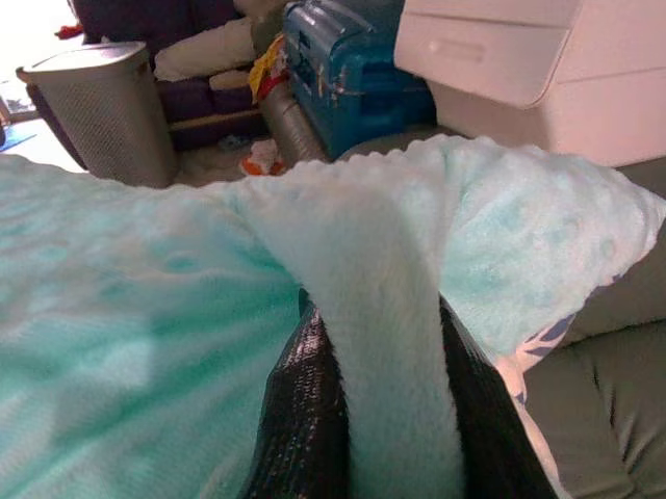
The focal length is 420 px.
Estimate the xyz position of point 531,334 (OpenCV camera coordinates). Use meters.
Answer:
(0.059, 0.027, 0.128)

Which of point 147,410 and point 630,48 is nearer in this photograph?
point 147,410

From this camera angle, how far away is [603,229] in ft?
0.44

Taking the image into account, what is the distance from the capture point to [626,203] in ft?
0.47

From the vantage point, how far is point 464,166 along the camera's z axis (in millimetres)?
129

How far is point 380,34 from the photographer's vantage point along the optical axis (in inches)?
30.94

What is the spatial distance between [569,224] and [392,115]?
28.65 inches

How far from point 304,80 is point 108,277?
1032mm

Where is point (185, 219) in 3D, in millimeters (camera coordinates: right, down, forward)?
(-50, -8, 142)

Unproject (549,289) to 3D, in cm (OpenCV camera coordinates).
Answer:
(6.4, 1.3, 12.7)

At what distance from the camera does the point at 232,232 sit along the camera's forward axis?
124 mm

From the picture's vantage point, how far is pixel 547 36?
1.515 feet

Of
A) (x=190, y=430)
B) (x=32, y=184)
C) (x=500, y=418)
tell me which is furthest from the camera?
(x=32, y=184)

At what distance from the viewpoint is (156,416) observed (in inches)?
3.65

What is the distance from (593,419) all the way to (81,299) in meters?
0.55

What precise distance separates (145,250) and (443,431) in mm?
108

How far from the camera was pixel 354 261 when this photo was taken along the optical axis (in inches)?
2.70

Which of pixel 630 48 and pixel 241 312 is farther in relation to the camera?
pixel 630 48

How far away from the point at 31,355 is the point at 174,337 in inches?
1.24

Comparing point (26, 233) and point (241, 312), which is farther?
point (26, 233)

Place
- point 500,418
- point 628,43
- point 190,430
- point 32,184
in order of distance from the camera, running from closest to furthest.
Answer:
point 500,418 < point 190,430 < point 32,184 < point 628,43

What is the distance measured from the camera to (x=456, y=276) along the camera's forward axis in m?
0.12

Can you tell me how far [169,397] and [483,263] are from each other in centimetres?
8.9
